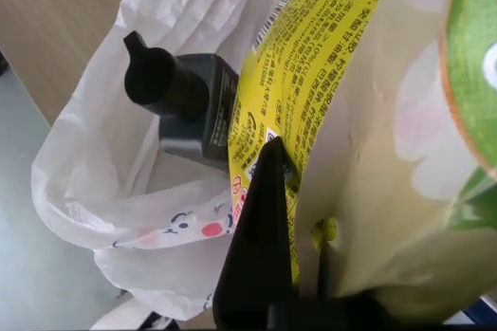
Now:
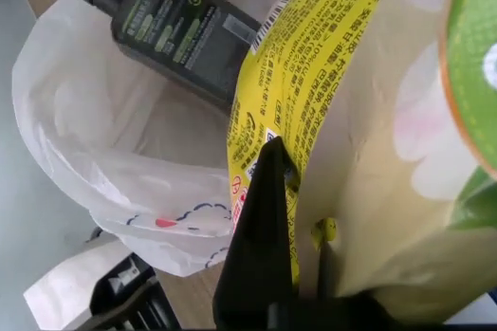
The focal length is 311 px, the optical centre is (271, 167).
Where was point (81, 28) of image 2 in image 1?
[87, 122]
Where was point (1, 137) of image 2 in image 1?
[27, 208]
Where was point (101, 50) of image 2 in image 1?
[107, 136]
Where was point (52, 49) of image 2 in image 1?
[67, 144]
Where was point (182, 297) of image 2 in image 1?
out of view
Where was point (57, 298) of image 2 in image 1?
out of view
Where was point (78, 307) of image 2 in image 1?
out of view
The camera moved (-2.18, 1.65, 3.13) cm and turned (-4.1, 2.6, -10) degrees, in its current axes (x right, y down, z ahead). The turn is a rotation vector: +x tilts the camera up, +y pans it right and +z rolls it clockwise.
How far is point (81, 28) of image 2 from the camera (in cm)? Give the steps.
Same point in image 1: (87, 122)
Lens distortion: small
Without the rotation = (87, 122) rotated by (4.1, -2.6, 10) degrees = (77, 63)
Parallax in y = 63 - 28 = 35 px
Pixels from centre = 63 - 167 = -104 px
Depth = (focal length · move down - pixels from centre · move ahead) / parallax = (311 · 1.65 - (-104) · 3.13) / 35 = (513.15 - (-325.52)) / 35 = 838.67 / 35 = 24.0 cm
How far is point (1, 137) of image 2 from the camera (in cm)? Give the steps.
Same point in image 1: (27, 208)
Lens distortion: small
Without the rotation = (27, 208) rotated by (4.1, -2.6, 10) degrees = (2, 141)
Parallax in y = 141 - 137 = 4 px, too small to triangulate
Estimated depth ≈ 122.1 cm
